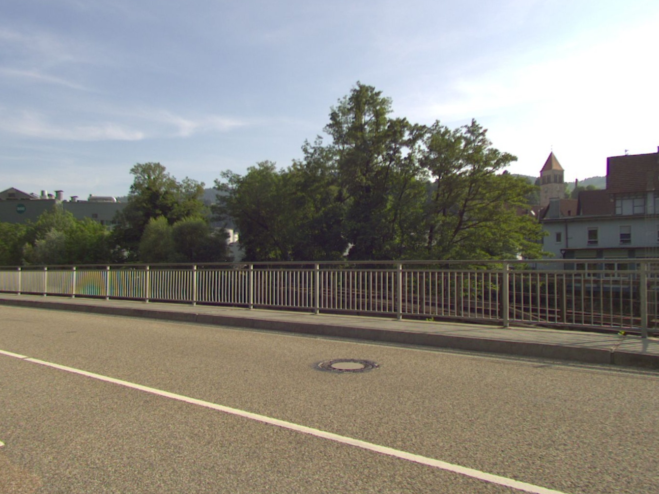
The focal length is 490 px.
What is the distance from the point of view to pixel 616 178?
61.6 metres

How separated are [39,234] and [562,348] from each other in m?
69.2

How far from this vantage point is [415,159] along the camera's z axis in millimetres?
48526

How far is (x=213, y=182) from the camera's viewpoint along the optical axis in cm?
4404

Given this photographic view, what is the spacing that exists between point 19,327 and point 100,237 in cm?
5208

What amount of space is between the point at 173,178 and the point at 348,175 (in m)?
29.8

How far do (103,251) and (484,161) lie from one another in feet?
144

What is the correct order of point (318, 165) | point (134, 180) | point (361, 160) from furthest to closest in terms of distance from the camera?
point (134, 180), point (318, 165), point (361, 160)

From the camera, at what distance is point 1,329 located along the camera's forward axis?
11.1 m

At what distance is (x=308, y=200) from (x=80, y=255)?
31.7 meters

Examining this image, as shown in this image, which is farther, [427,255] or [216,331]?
[427,255]

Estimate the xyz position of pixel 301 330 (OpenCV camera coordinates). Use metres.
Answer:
(-0.56, 1.60, 9.69)

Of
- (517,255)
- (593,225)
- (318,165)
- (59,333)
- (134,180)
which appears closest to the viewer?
(59,333)

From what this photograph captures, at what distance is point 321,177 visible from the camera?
5069 centimetres

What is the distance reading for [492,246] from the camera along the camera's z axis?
34672 millimetres

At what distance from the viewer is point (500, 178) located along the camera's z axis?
4017cm

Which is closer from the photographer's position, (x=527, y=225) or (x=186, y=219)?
(x=527, y=225)

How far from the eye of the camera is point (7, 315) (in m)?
14.5

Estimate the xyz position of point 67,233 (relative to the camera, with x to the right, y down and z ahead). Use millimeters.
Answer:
(-36607, -1928, 66657)

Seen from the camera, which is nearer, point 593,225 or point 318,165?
point 318,165

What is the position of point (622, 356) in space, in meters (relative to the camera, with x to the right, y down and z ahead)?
(3.83, 1.40, 6.64)

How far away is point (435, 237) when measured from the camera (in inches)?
1740

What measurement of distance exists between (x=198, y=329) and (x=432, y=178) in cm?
3703
